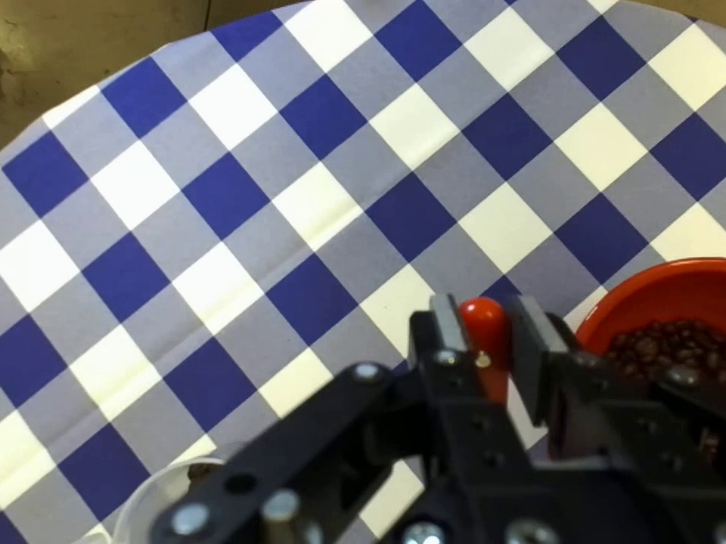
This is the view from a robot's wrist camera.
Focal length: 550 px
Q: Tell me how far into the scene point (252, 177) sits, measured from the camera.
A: 361 millimetres
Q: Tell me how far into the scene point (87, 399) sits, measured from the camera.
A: 352 millimetres
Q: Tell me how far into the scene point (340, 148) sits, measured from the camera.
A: 360 millimetres
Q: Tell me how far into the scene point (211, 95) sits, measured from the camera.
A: 369 millimetres
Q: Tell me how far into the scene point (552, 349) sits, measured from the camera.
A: 135 millimetres
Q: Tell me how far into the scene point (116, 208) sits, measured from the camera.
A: 364 millimetres
